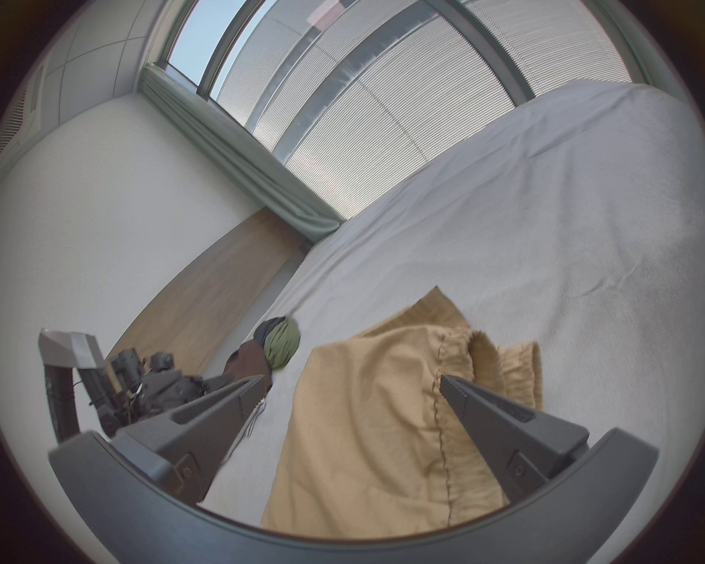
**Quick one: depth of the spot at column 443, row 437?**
9.1 cm

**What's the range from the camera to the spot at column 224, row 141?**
94.3 cm

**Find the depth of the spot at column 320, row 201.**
117.8 cm

